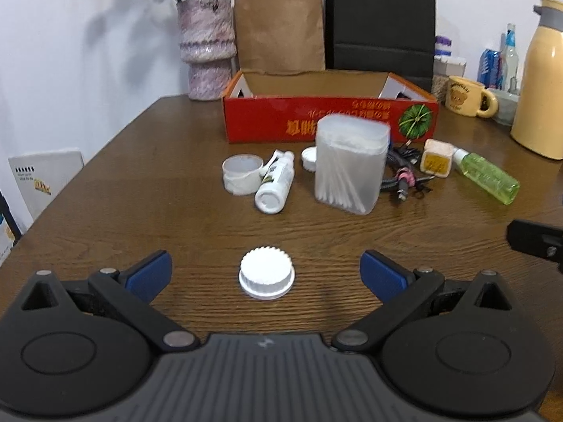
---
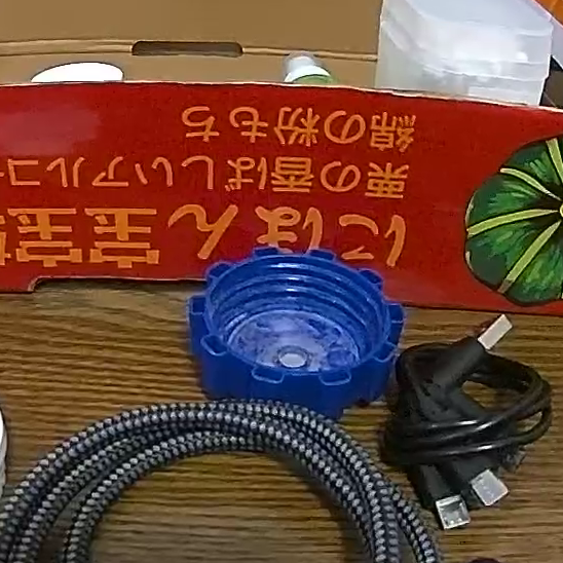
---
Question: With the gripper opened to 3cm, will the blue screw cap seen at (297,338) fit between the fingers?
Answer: nope

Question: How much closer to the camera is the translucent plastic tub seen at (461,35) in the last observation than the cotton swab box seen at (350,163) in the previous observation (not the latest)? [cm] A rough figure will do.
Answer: 6

